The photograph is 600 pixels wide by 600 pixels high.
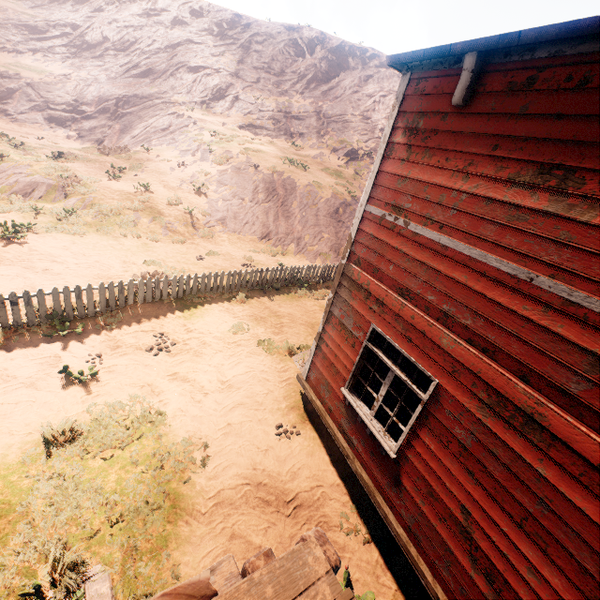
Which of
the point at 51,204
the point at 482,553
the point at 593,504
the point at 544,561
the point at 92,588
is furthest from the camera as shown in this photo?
the point at 51,204

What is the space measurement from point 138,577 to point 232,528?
1337mm

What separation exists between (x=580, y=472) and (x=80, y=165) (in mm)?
23254

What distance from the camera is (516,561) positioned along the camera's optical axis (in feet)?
10.5

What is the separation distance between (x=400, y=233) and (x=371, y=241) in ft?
2.08

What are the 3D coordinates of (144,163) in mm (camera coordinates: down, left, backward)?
(-8902, 10126, -19578)

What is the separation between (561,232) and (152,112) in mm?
35121

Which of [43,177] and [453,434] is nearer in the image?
[453,434]

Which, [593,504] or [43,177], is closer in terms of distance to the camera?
[593,504]

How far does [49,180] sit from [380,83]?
38.6 m

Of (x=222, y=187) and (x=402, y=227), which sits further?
(x=222, y=187)

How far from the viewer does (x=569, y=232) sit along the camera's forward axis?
2.84 metres

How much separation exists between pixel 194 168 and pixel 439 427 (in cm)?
2076

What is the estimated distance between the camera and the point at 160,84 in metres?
32.8

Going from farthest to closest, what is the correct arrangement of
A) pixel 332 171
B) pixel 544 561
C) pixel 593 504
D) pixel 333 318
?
pixel 332 171 > pixel 333 318 > pixel 544 561 > pixel 593 504

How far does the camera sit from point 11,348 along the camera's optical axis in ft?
22.2

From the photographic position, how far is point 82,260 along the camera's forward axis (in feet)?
34.8

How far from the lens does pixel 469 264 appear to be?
3.65 meters

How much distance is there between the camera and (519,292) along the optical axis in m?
3.20

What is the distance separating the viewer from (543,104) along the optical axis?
9.93 ft

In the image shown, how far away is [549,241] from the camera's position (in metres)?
2.97

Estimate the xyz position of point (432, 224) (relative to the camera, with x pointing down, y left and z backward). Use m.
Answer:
(-1.03, -1.82, -4.11)

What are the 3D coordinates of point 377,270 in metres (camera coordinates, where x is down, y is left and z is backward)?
(-0.49, -1.29, -5.01)
